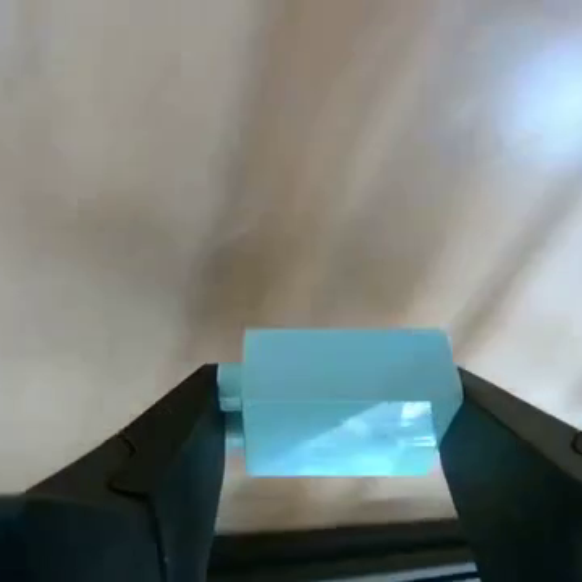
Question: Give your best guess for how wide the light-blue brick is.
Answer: ~0.036m

